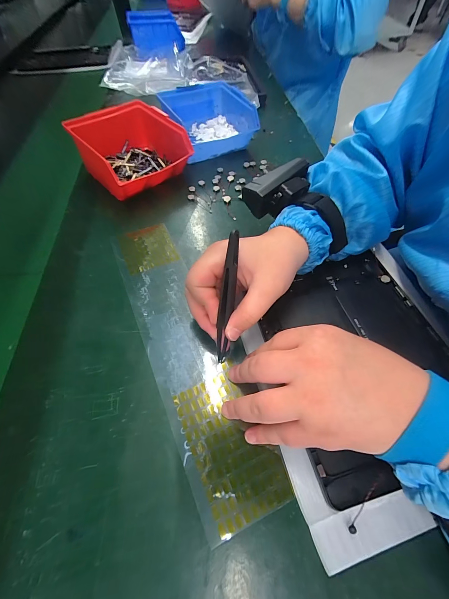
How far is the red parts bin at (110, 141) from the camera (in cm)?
37.0
